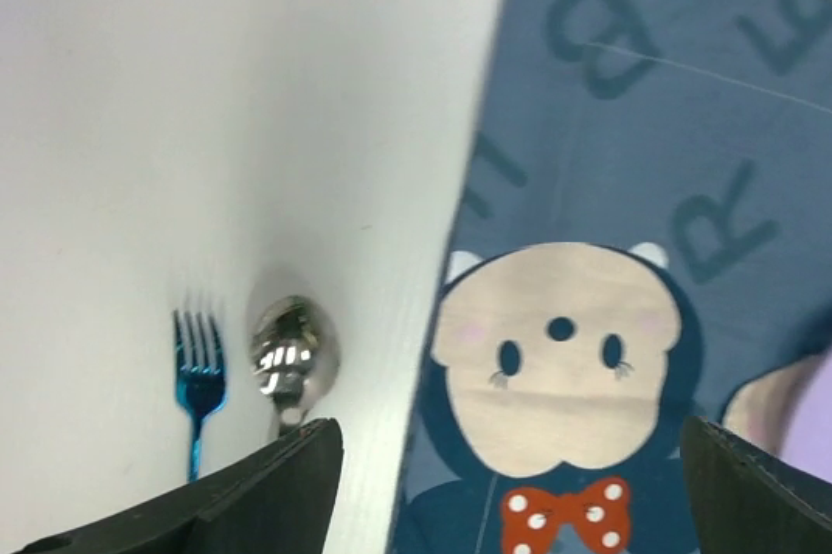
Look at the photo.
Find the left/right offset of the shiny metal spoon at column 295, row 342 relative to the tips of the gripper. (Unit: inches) For the shiny metal spoon at column 295, row 342: 3.9in to the left.
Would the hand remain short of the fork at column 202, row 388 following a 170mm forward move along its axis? Nope.
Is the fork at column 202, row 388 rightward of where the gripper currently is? Nope.
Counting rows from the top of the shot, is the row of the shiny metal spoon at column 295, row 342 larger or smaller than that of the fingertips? The row number is smaller for the shiny metal spoon at column 295, row 342.
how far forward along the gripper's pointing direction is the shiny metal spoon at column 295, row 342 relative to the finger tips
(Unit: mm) Roughly 102mm ahead of the tips.
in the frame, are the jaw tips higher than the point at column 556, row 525 Yep.
